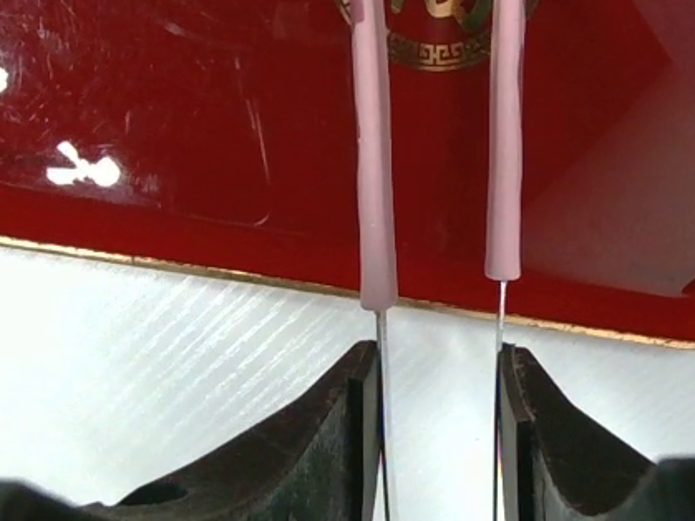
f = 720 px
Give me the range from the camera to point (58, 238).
7.3 in

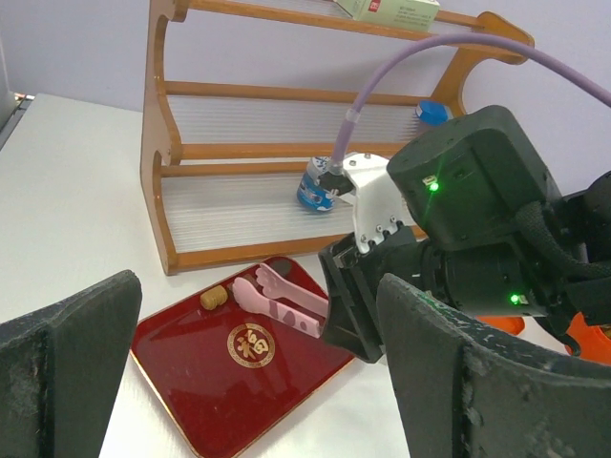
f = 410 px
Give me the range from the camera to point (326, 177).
12.6 in

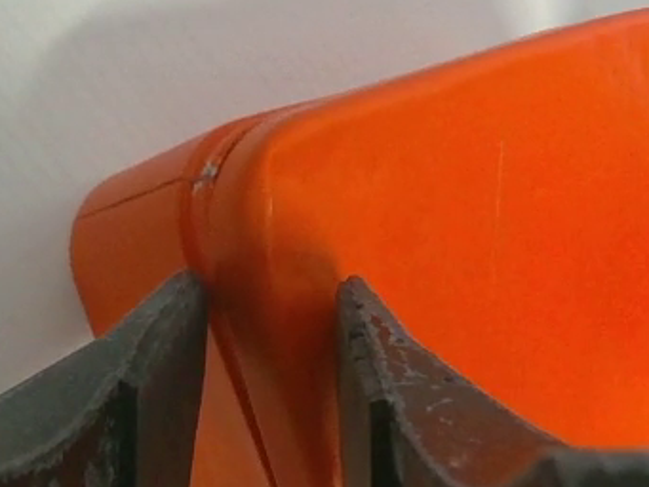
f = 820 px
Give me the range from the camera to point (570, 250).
7.4 in

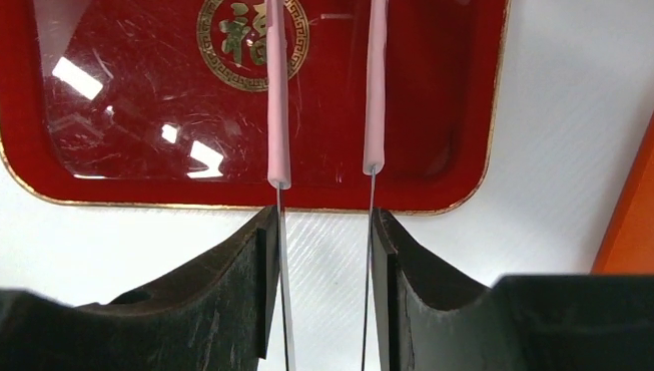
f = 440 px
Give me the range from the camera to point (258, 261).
4.2 in

